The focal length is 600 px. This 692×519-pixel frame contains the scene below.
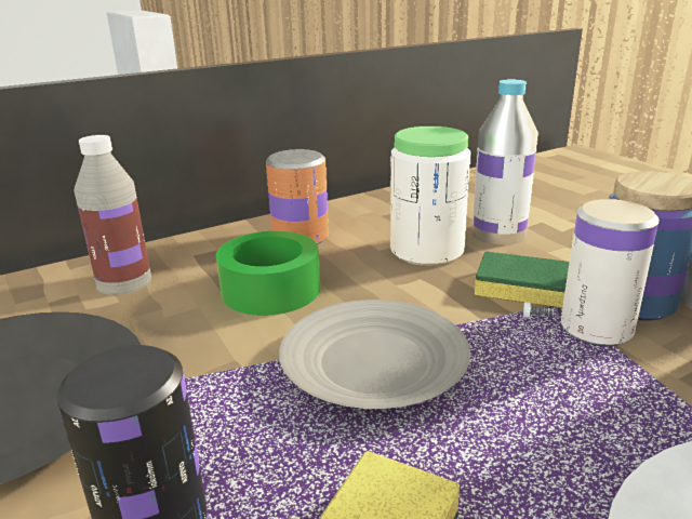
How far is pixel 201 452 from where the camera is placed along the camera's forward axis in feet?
1.466

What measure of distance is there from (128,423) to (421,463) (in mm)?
215

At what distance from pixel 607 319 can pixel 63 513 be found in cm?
45.7

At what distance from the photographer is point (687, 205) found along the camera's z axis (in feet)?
1.773

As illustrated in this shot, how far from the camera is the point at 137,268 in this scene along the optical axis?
67.1 cm

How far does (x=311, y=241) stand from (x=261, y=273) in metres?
0.087

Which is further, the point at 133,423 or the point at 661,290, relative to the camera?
the point at 661,290

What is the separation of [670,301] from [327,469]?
37.6 cm

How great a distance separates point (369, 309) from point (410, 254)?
0.445 ft

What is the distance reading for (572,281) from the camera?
552mm

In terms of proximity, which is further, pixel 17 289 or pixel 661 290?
pixel 17 289

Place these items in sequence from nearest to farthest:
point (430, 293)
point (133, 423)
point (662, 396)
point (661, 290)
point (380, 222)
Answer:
point (133, 423)
point (662, 396)
point (661, 290)
point (430, 293)
point (380, 222)

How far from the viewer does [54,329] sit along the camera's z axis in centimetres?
58.2

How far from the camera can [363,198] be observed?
3.043 ft

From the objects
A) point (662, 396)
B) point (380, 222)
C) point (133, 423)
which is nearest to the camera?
point (133, 423)

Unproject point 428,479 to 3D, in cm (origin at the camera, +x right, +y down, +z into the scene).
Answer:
(5.2, 13.8, 38.0)

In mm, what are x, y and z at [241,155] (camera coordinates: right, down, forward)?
(-148, -148, 859)

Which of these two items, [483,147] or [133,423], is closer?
[133,423]

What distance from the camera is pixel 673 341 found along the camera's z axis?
22.09 inches

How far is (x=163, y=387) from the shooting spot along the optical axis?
1.054 feet

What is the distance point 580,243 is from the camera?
1.749 ft

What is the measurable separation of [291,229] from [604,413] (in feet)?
1.382

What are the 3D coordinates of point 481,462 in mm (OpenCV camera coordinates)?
(97, 145, 431)
